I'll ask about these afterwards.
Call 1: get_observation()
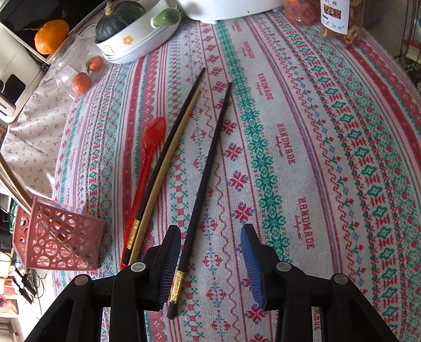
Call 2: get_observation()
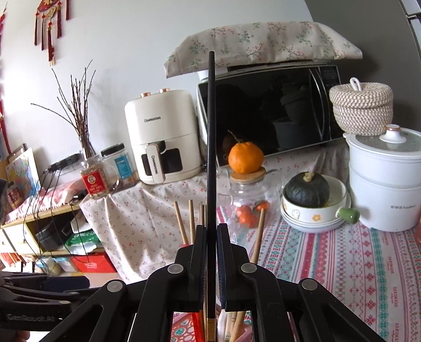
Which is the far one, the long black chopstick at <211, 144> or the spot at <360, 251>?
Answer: the spot at <360, 251>
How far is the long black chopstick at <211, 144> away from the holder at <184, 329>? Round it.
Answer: about 21 cm
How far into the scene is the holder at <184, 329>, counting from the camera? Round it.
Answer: about 17 cm
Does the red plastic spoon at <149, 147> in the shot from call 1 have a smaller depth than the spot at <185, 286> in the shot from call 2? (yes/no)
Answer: no
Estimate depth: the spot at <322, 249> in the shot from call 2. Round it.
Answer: about 32 cm
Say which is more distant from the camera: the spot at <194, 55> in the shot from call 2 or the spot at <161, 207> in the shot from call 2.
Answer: the spot at <161, 207> in the shot from call 2
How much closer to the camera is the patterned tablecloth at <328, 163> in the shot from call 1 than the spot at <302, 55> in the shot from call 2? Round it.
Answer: 29 cm
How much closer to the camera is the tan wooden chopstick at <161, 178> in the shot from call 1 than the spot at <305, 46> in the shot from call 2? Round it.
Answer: 23 cm
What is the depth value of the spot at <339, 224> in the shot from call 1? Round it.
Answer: about 12 cm
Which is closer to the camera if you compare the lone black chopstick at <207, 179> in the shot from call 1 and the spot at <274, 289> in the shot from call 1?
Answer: the spot at <274, 289> in the shot from call 1
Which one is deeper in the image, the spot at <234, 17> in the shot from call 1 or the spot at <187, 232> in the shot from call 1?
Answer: the spot at <234, 17> in the shot from call 1
